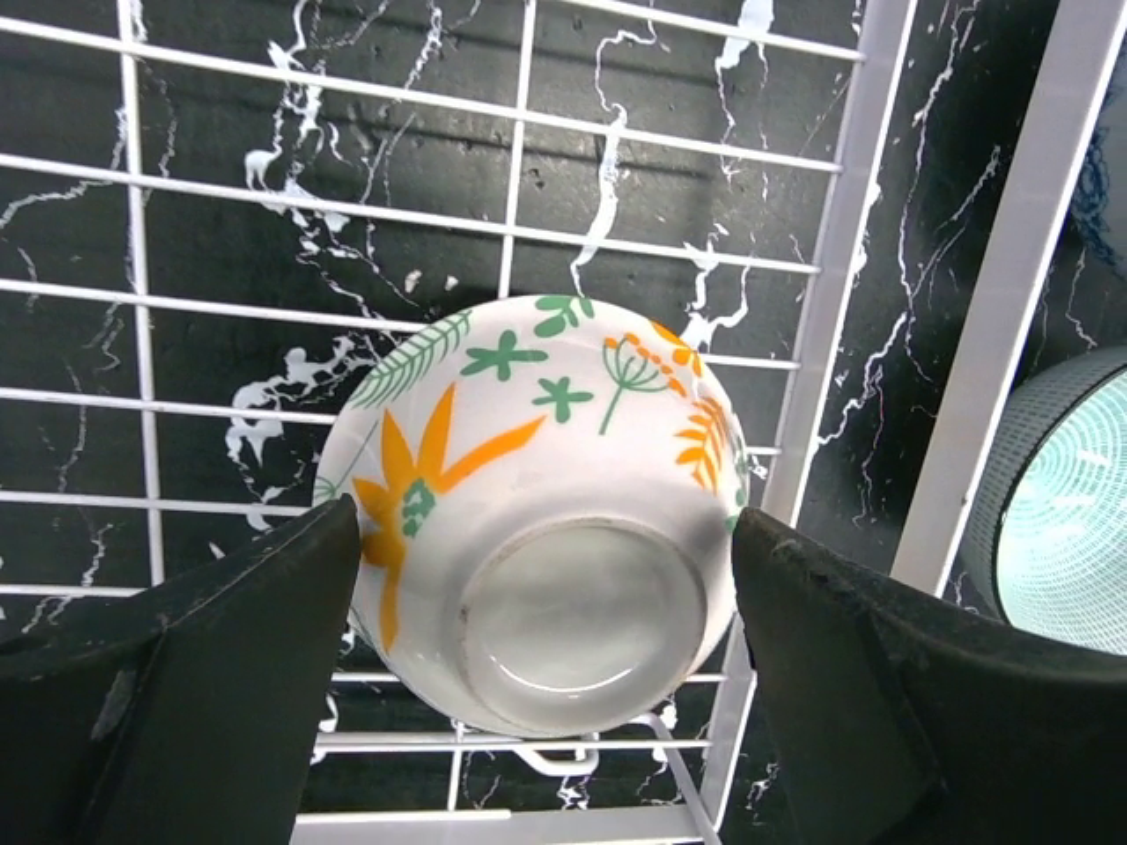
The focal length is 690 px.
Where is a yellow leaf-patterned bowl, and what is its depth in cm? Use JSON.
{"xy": [537, 458], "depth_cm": 12.8}
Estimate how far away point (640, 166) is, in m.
0.212
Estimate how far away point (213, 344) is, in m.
0.206
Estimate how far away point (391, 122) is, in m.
0.196
